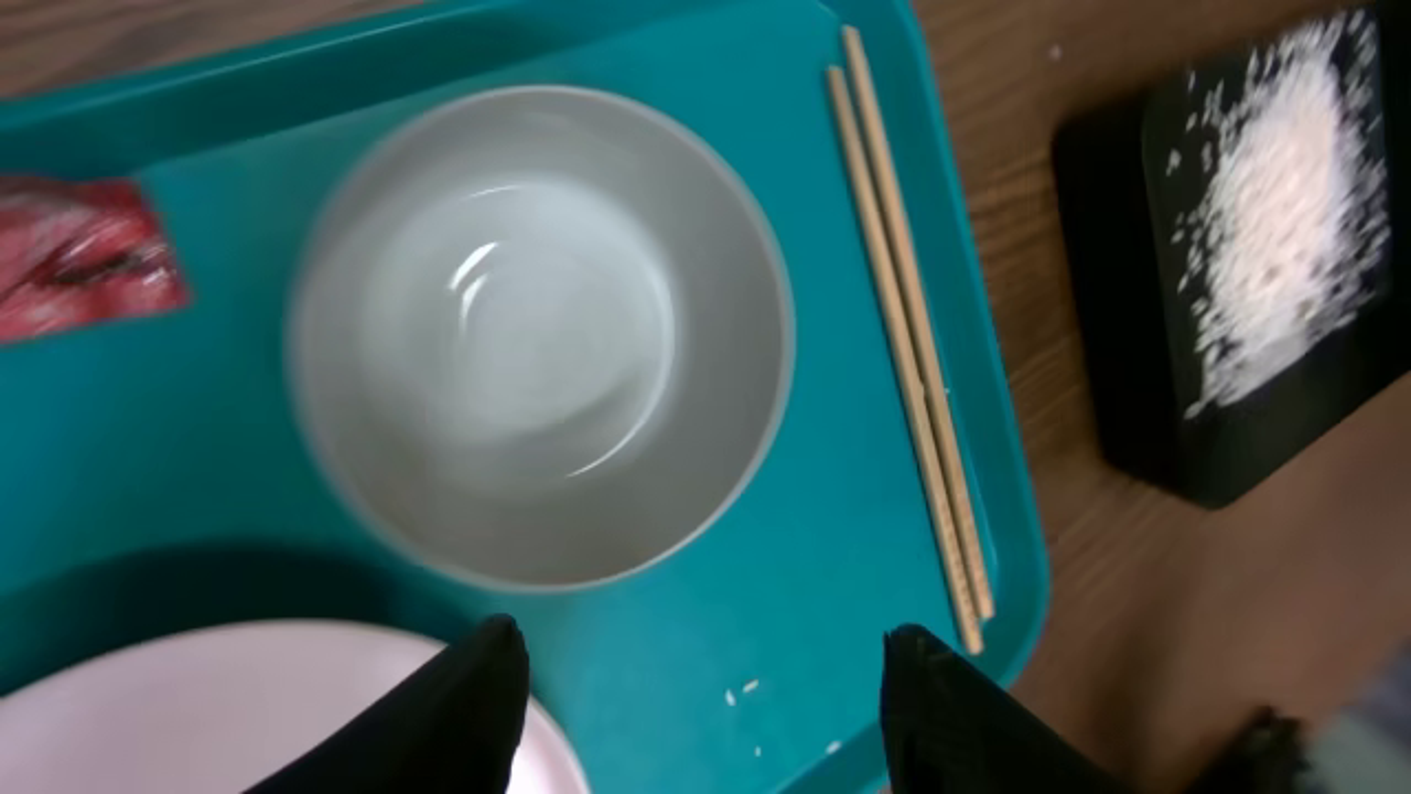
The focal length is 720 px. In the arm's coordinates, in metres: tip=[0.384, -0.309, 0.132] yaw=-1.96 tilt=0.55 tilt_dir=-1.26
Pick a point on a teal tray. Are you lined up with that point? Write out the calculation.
Teal tray: pixel (173, 519)
Spot straight below the gripper: (516, 468)
Error right in the picture ≈ -0.086 m
Error up in the picture ≈ -0.008 m
Picture right, in the arm's axes = (cos(yaw), sin(yaw)) = (cos(-1.96), sin(-1.96)) = (-0.379, -0.925)
Picture up, in the arm's axes = (-sin(yaw), cos(yaw)) = (0.925, -0.379)
Move = error right × picture right + error up × picture up = -0.086 × (-0.379, -0.925) + (-0.008) × (0.925, -0.379) = (0.025, 0.083) m
New position = tip + move = (0.384, -0.309) + (0.025, 0.083) = (0.409, -0.226) m
Distance to move = √(0.025² + 0.083²) = 0.087 m
Lined up (within 0.02 m)? 0.087 ≥ 0.02, so no
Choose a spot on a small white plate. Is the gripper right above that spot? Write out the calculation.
Small white plate: pixel (184, 715)
Spot straight below the gripper: (516, 468)
Error right in the picture ≈ -0.085 m
Error up in the picture ≈ -0.058 m
Picture right, in the arm's axes = (cos(yaw), sin(yaw)) = (cos(-1.96), sin(-1.96)) = (-0.379, -0.925)
Picture up, in the arm's axes = (-sin(yaw), cos(yaw)) = (0.925, -0.379)
Move = error right × picture right + error up × picture up = -0.085 × (-0.379, -0.925) + (-0.058) × (0.925, -0.379) = (-0.021, 0.101) m
New position = tip + move = (0.384, -0.309) + (-0.021, 0.101) = (0.363, -0.208) m
Distance to move = √((-0.021)² + 0.101²) = 0.103 m
Lined up (within 0.02 m)? 0.103 ≥ 0.02, so no
